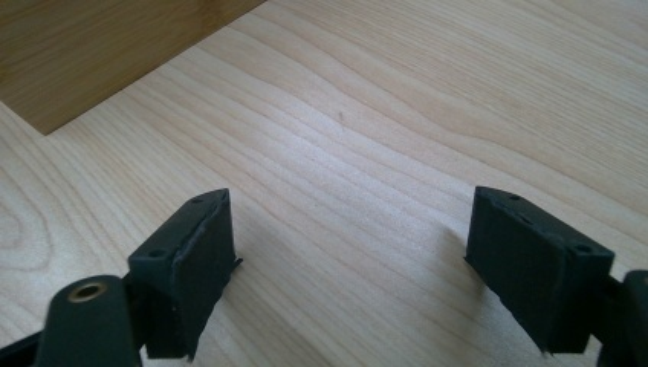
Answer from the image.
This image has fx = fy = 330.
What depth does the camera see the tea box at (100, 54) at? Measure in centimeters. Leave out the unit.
12.2

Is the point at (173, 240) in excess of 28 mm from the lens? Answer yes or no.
yes

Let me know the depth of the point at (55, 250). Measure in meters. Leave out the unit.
0.104

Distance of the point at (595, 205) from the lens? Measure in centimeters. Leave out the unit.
11.1

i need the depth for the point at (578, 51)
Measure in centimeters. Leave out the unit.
14.9

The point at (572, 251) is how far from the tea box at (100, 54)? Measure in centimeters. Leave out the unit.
15.4

